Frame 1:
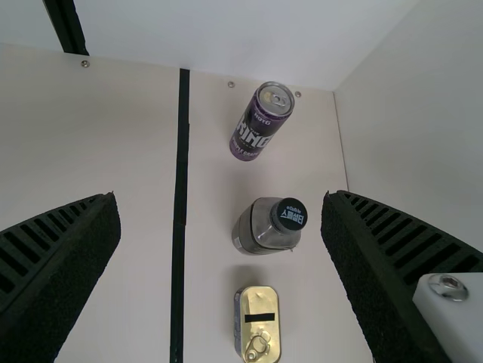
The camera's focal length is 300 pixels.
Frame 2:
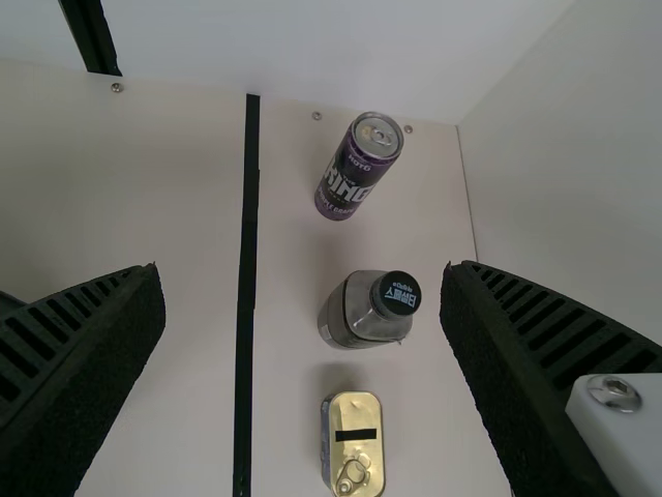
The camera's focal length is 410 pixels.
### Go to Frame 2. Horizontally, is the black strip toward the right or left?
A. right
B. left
B. left

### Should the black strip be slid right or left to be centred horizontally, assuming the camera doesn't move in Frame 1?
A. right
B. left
A. right

